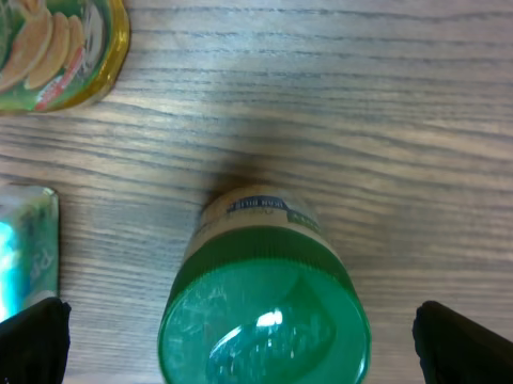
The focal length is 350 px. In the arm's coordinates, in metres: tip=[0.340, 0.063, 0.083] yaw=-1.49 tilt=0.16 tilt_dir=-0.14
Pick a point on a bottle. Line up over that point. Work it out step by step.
Bottle: pixel (265, 323)
Where the gripper would land: (248, 311)
Gap right in the image ~ 0.006 m
Gap up in the image ~ -0.003 m
Image right, in the arm's axes = (cos(yaw), sin(yaw)) = (cos(-1.49), sin(-1.49)) = (0.081, -0.997)
Image up, in the arm's axes = (-sin(yaw), cos(yaw)) = (0.997, 0.081)
Move = gap right * image right + gap up * image up = 0.006 * (0.081, -0.997) + (-0.003) * (0.997, 0.081) = (-0.003, -0.006) m
Target = tip + move = (0.340, 0.063) + (-0.003, -0.006) = (0.337, 0.057) m
Length of the move = sqrt((-0.003)**2 + (-0.006)**2) = 0.007 m
Already lined up (within 0.02 m)? 0.007 < 0.02, so yes
